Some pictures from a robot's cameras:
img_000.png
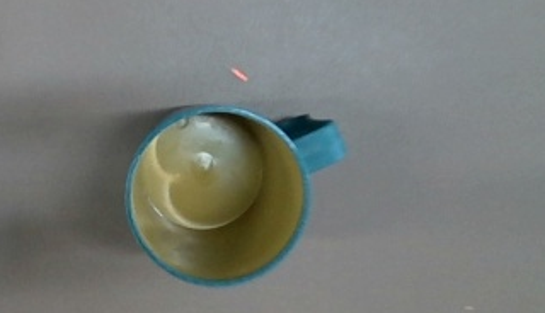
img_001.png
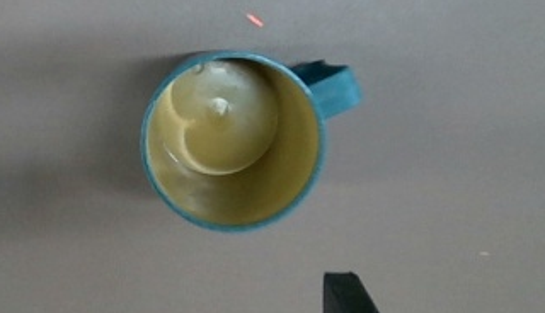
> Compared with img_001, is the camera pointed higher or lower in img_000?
higher
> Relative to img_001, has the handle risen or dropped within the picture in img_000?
dropped
